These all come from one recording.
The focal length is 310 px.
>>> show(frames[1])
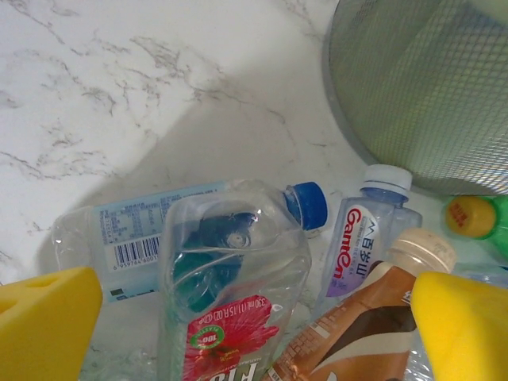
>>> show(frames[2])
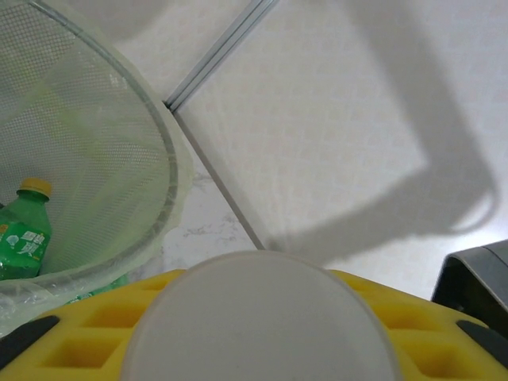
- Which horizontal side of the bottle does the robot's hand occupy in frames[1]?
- left
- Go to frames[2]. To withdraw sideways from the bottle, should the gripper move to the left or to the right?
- right
